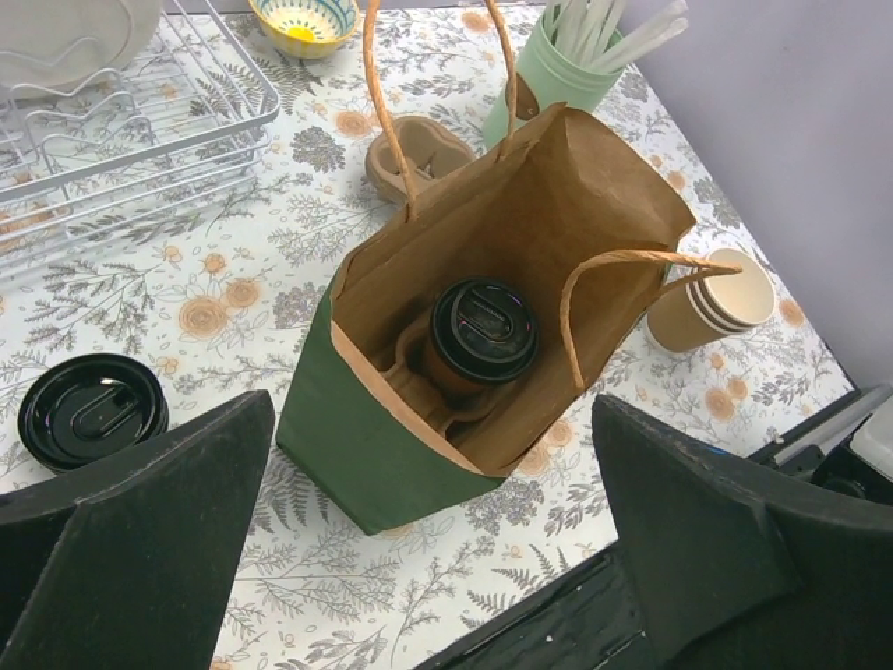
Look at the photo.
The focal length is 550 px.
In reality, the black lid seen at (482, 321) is 80 millimetres wide.
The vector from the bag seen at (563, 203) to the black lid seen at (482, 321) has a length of 104 millimetres.
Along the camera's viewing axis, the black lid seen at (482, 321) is 415 millimetres out.
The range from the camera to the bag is 371 millimetres.
